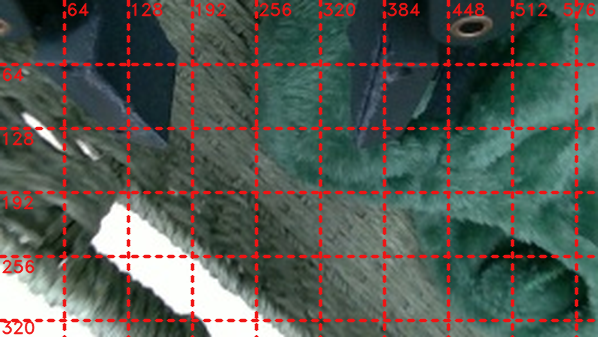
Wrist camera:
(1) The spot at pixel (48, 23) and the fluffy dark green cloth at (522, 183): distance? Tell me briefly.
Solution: The distance is about 0.138 m.
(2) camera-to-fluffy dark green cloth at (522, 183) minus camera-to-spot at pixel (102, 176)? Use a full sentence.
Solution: The fluffy dark green cloth at (522, 183) sits 0.030 m further back.
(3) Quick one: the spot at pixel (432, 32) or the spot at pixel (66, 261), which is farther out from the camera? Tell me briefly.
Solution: The spot at pixel (66, 261) is the more distant one.
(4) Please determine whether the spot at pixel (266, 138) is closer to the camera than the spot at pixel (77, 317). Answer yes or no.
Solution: no
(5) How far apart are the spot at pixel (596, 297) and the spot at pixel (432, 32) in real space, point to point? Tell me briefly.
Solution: I'd say 0.130 m.
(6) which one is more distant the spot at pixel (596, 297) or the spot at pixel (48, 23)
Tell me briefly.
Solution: The spot at pixel (596, 297) lies farther out.
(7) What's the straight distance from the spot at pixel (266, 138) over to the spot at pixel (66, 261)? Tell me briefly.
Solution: Estimated: 0.088 m.
